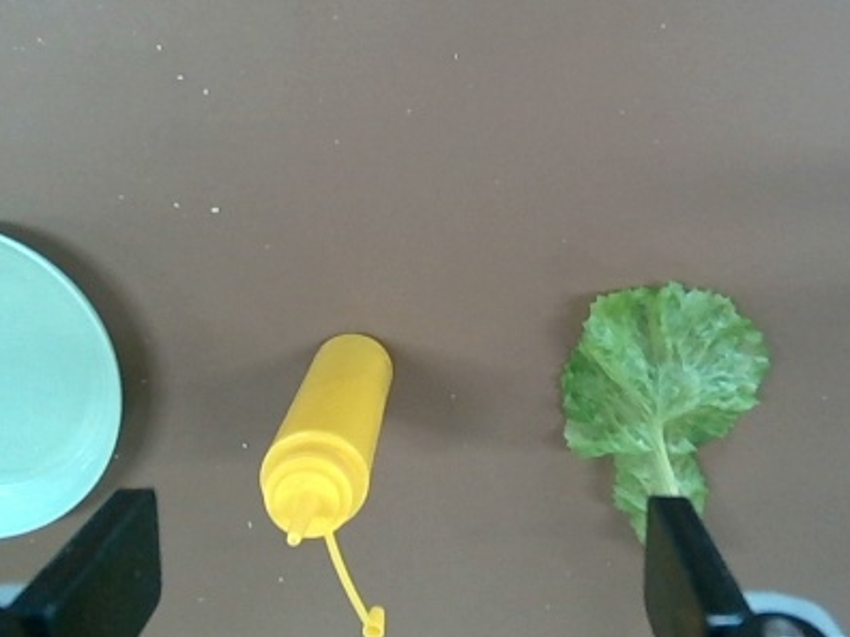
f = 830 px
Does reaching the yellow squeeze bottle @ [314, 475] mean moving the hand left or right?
left

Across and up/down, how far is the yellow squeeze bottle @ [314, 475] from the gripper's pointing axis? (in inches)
left by 2 inches / down by 3 inches

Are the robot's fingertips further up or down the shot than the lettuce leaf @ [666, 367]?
down

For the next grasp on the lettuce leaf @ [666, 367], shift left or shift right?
right

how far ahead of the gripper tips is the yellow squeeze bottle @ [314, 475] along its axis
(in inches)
7 inches

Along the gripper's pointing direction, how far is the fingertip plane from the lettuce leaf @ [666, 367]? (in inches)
12 inches

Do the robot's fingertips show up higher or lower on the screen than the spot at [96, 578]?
higher

